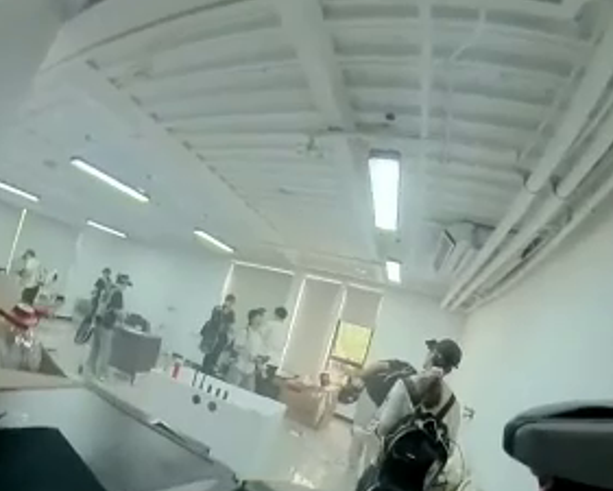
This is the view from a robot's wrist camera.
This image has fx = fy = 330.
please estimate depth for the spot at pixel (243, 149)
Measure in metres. 2.901 metres
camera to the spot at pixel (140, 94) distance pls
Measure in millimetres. 2322 millimetres
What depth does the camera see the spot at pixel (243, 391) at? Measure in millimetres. 3069 millimetres
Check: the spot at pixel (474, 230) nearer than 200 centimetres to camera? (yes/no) no
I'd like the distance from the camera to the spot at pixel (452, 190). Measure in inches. 104.5 inches
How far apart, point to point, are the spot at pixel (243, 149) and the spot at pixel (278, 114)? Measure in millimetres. 669 millimetres
